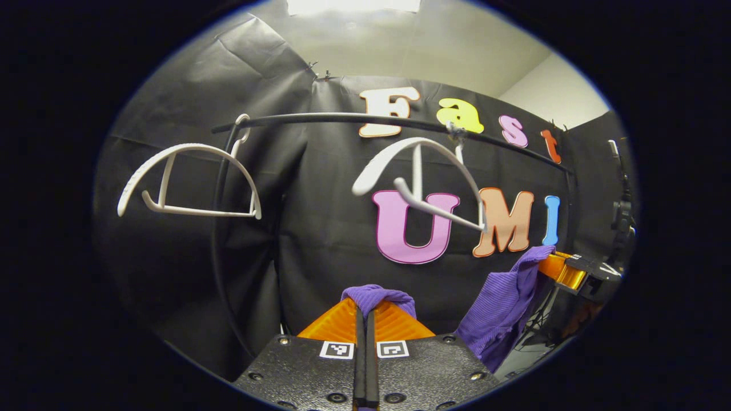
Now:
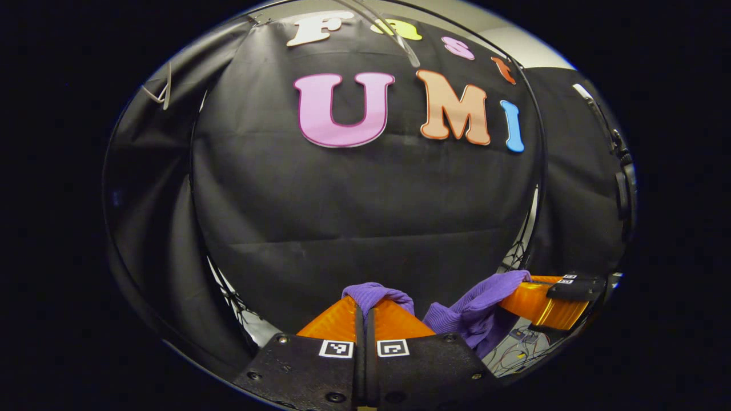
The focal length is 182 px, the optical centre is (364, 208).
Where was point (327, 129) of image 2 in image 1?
[400, 248]
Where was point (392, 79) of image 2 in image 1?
[457, 200]
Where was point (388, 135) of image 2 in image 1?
[447, 255]
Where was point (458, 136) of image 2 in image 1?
[502, 249]
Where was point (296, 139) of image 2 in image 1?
[373, 253]
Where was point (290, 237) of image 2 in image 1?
hidden
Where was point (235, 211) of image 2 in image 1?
[318, 300]
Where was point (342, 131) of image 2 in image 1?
[412, 250]
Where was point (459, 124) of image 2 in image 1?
[505, 239]
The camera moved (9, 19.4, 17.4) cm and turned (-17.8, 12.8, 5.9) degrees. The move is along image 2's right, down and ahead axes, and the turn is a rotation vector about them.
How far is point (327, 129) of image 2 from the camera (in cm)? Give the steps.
In image 1: (400, 248)
Lens distortion: too large to triangulate
Depth ≈ 42.7 cm
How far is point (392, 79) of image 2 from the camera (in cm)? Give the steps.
In image 1: (457, 200)
Lens distortion: too large to triangulate
Depth ≈ 39.9 cm
